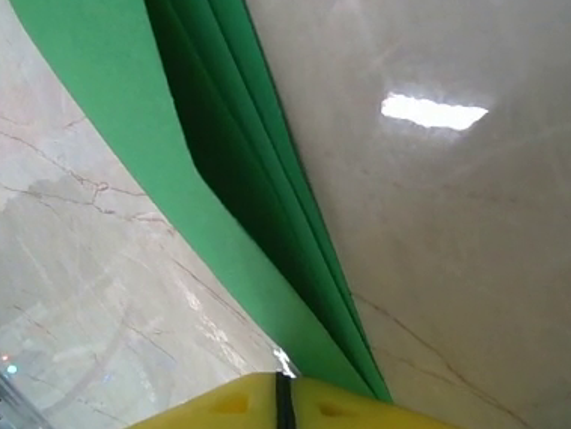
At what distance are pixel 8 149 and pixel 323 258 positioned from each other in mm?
94

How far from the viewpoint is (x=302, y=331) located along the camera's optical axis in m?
0.08

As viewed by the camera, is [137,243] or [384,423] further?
[137,243]

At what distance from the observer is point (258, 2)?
0.06 m

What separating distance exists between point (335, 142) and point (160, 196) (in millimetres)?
36

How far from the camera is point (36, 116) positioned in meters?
0.11

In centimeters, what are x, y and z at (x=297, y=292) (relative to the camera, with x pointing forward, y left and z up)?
(7.7, -0.2, -1.0)

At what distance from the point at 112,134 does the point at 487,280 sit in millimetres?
58

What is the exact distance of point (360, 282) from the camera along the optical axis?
7.0cm

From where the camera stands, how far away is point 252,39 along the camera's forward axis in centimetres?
6.1

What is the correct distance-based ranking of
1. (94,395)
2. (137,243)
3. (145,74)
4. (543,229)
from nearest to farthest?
(543,229) < (145,74) < (137,243) < (94,395)

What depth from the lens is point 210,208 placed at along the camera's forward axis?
0.260 ft

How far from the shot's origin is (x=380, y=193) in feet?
0.20

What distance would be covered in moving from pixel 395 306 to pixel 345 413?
1.7 cm

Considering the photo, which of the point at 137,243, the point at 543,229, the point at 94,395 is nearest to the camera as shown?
the point at 543,229

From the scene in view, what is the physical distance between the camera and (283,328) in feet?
0.27

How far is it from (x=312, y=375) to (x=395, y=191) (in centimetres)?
3.8

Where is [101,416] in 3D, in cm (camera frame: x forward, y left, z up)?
(20.5, 6.3, -6.9)

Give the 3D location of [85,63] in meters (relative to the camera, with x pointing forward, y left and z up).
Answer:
(0.083, 0.029, 0.022)

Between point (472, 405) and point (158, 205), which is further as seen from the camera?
point (158, 205)

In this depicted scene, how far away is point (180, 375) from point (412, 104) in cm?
9.6

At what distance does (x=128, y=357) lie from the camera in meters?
0.15
